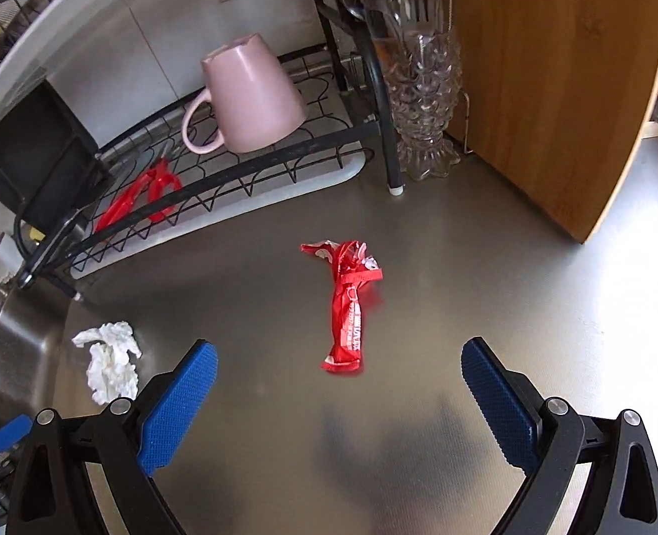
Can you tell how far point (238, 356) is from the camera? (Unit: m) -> 0.207
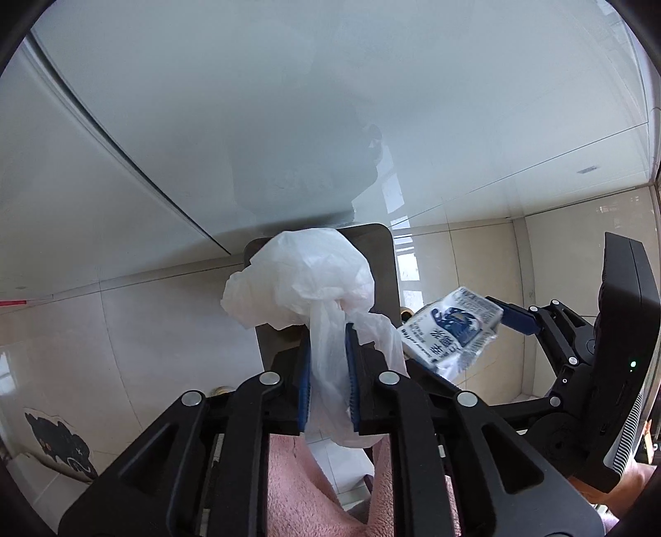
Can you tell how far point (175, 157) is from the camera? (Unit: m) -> 0.112
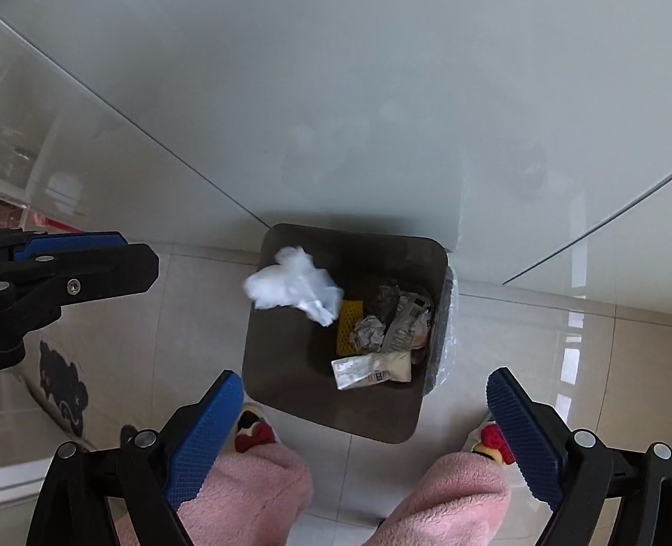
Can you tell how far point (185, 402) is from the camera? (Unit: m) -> 0.738
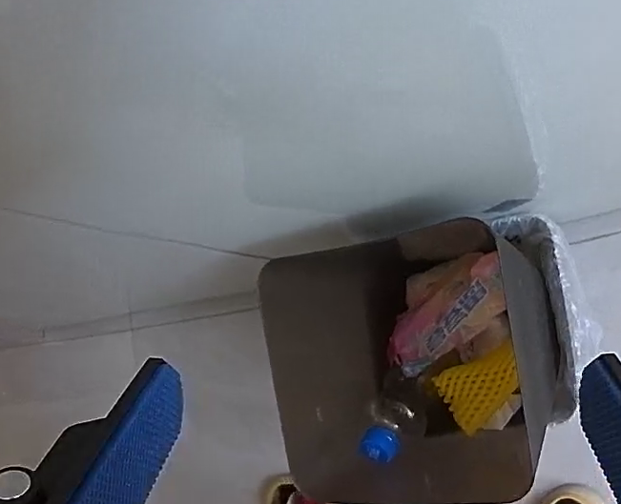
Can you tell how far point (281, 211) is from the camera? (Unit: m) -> 0.398
